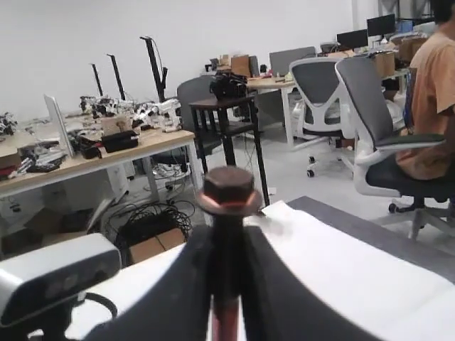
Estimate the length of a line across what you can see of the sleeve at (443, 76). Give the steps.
Actual span ≈ 24.0 cm
Opposite edges: (443, 48), (443, 113)
Span in pixels = 113 - 48 = 65 px
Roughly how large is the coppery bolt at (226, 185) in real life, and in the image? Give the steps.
Actual span ≈ 1.4 cm
Opposite edges: (204, 185), (253, 185)
Span in pixels = 253 - 204 = 49 px
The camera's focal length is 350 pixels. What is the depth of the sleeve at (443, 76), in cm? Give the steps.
Distance = focal length * actual span / span in pixels = 350 * 24.0 / 65 = 129.2 cm
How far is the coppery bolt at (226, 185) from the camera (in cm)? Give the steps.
Distance = focal length * actual span / span in pixels = 350 * 1.4 / 49 = 10.0 cm
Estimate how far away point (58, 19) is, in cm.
429.3
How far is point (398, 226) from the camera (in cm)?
204.5
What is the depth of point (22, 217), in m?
3.205
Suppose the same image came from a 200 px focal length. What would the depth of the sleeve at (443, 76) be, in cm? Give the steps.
Distance = focal length * actual span / span in pixels = 200 * 24.0 / 65 = 73.8 cm
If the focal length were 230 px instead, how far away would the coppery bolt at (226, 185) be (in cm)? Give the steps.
Distance = focal length * actual span / span in pixels = 230 * 1.4 / 49 = 6.6 cm
